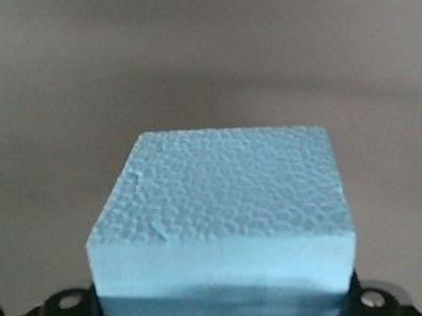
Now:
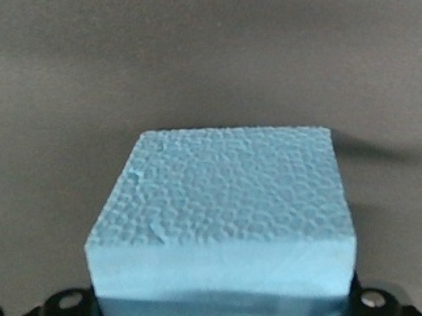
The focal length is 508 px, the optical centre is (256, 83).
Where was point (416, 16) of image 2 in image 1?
out of view
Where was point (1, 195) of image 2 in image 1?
[30, 105]
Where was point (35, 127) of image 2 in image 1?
[51, 61]
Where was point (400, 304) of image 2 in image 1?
on the gripper
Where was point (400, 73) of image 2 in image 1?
[260, 22]
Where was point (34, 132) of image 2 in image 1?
[50, 64]
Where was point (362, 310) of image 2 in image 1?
on the gripper
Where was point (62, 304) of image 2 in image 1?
on the gripper
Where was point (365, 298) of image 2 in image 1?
on the gripper
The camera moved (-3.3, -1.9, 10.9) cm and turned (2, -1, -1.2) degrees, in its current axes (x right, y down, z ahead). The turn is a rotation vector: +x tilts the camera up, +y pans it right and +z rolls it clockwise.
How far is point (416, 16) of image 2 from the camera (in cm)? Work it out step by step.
Same point in image 1: out of view, so can't triangulate
Estimated depth ~ 13.6 cm
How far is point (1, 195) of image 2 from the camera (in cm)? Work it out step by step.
Same point in image 1: (30, 105)
Lens distortion: small
Corrected for the turn = (30, 105) rotated by (-2, 1, 1.2) degrees = (40, 118)
Shift in y = 118 - 195 = -77 px
Pixels from centre = 118 - 83 = 35 px
Depth = (focal length * move down - pixels from centre * move ahead) / shift = (508 * (-1.9) - 35 * 10.9) / (-77) = (-965.2 - 381.5) / (-77) = -1346.7 / (-77) = 17.5 cm
